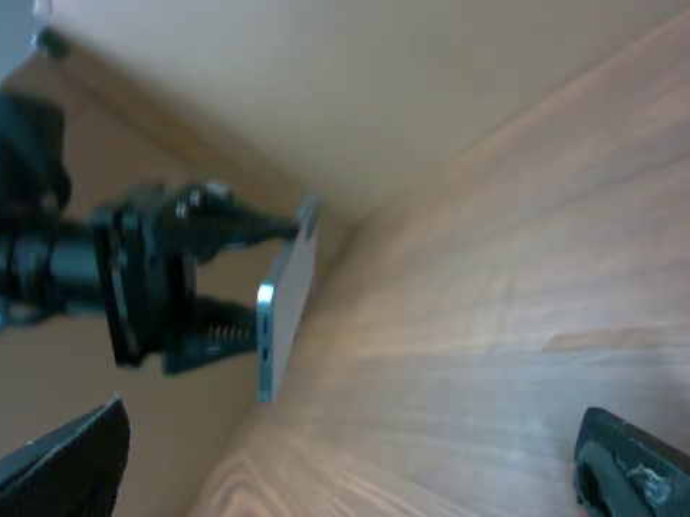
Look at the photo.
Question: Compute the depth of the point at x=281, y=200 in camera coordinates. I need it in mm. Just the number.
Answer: 1073

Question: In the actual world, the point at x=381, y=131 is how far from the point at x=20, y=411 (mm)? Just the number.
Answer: 771

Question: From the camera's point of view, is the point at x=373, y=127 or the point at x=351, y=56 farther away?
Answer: point at x=373, y=127

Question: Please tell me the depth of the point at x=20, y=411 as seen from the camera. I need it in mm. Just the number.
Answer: 778

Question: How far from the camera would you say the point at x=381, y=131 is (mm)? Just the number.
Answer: 817

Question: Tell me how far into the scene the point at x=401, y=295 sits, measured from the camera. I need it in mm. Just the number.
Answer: 611

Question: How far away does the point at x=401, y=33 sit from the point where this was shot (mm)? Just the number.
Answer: 636

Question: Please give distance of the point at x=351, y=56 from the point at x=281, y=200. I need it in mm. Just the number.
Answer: 432

